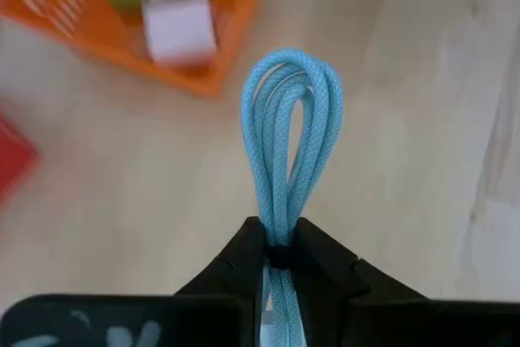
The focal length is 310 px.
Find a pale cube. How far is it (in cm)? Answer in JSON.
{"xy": [179, 28], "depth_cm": 20.0}
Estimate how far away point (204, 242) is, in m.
0.21
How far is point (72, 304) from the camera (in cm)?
3.5
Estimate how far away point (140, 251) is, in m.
0.21
